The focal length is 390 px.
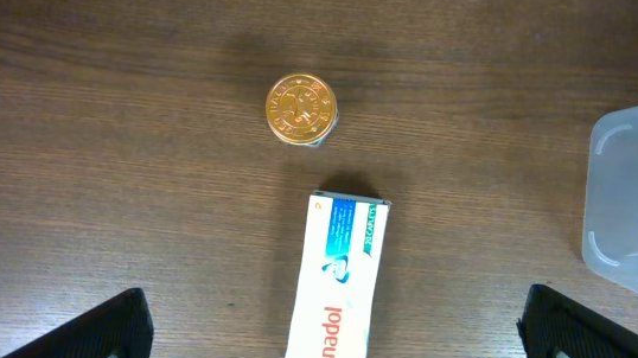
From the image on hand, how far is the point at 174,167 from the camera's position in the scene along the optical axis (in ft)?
0.878

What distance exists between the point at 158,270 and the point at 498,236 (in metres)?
0.236

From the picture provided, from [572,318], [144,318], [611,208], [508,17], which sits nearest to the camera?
[572,318]

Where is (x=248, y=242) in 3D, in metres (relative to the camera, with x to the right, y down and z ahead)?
(-0.048, 0.043, 0.267)

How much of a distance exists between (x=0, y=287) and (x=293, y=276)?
19.9 centimetres

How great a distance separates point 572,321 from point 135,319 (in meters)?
0.095

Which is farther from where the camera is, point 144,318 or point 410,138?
point 410,138

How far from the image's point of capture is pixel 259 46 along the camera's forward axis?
10.39 inches

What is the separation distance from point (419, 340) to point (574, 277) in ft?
0.390

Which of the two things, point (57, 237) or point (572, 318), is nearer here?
point (572, 318)

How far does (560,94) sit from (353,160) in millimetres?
153

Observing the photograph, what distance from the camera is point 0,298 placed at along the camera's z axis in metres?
0.273

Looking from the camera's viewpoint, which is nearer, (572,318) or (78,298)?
(572,318)

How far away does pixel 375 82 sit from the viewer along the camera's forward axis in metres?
0.262

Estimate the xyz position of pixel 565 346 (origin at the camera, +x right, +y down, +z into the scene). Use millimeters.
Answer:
(51, 35, 76)

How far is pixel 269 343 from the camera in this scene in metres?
0.269

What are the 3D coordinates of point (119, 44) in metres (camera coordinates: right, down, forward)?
(-0.136, -0.092, 0.267)

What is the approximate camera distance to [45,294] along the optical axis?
10.73 inches

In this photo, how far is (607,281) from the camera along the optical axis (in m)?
0.260

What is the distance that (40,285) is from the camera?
272mm

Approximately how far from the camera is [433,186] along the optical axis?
0.263 meters

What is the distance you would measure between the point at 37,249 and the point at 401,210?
0.819 feet

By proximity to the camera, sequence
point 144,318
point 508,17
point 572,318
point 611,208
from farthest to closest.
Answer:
1. point 508,17
2. point 611,208
3. point 144,318
4. point 572,318
